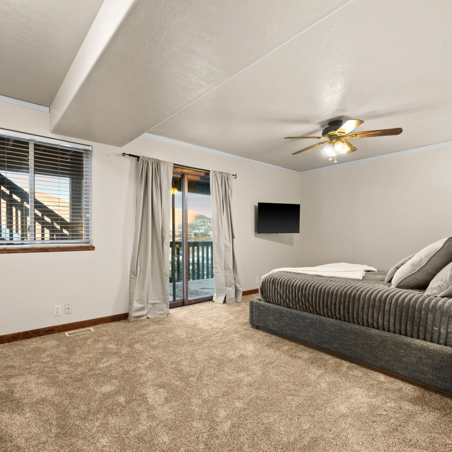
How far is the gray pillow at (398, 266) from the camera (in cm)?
285.0
